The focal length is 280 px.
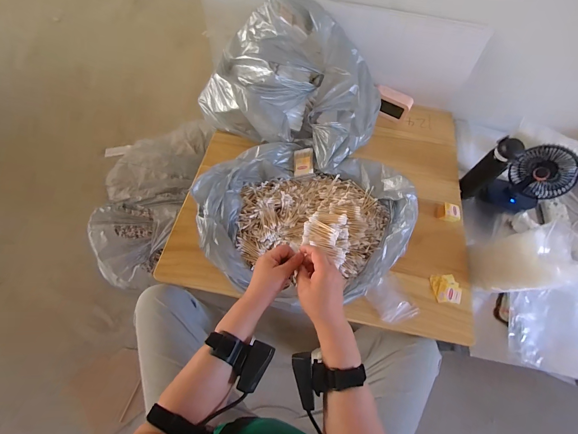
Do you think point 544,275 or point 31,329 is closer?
point 544,275

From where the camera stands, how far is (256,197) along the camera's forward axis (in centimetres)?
72.5

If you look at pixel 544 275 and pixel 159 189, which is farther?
pixel 159 189

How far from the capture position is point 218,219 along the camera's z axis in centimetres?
65.6

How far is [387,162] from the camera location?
0.97 m

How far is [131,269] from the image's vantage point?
99.2cm

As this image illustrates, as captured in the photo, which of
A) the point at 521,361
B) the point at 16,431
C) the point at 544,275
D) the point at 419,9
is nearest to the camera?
the point at 544,275

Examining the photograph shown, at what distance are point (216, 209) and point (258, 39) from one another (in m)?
0.48

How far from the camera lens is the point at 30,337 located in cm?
112.0

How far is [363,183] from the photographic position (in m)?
0.72

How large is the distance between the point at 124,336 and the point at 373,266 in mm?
1045

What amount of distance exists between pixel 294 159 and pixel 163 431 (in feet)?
2.02

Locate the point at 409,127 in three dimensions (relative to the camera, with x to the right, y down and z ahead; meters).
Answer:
(0.415, -0.306, 0.956)

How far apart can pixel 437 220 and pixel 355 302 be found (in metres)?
0.34

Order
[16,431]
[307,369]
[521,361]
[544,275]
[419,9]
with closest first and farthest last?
1. [307,369]
2. [544,275]
3. [521,361]
4. [419,9]
5. [16,431]

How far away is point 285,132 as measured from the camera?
732mm

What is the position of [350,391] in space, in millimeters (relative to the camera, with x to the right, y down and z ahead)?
(87, 246, 394)

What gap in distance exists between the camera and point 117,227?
101.9cm

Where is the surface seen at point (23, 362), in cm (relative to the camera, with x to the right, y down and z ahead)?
(-105.0, 57.5, 110.0)

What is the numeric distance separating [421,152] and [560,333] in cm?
61.0

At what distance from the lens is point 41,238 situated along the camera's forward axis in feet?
5.29

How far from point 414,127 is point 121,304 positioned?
51.07 inches

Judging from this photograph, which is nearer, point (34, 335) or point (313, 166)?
point (313, 166)
